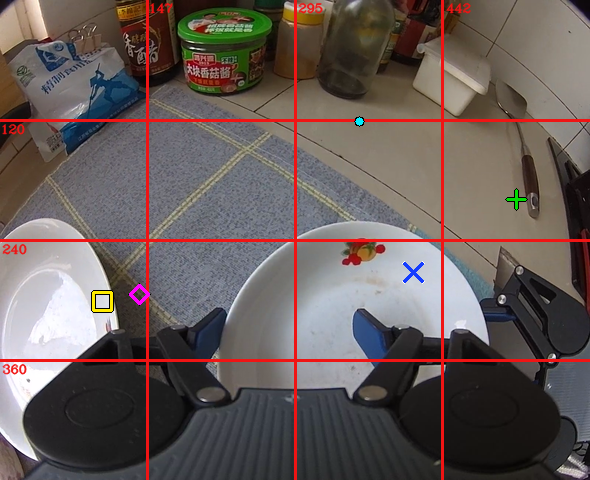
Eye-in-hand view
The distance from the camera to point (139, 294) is 17 centimeters.
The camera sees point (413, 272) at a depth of 17 centimeters.
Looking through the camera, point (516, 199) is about 28 centimeters away.
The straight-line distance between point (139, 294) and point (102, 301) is 3 centimeters.
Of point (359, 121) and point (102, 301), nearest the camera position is point (102, 301).
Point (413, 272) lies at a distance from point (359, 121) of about 19 centimeters.
